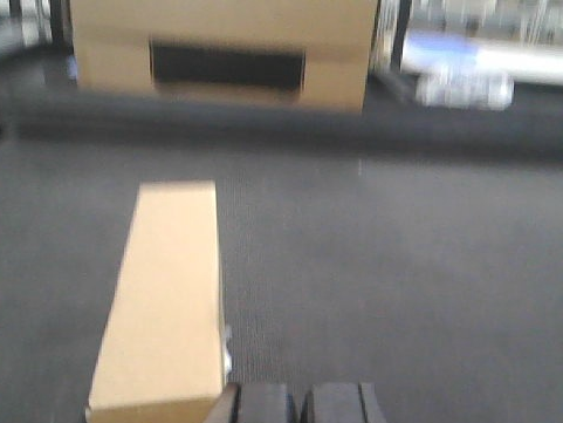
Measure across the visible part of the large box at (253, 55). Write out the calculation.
Physical size ≈ 47.0 cm
Edge pixels: (76, 55), (369, 55)
Size in the image = 369 - 76 = 293 px
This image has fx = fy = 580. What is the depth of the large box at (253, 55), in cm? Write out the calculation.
Depth = focal length * physical size / size in the image = 580 * 47.0 / 293 = 93.0 cm
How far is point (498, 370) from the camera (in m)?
0.52
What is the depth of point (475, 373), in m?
0.52
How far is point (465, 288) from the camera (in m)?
0.64
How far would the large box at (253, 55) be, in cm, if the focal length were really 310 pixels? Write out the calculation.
Depth = focal length * physical size / size in the image = 310 * 47.0 / 293 = 49.7 cm
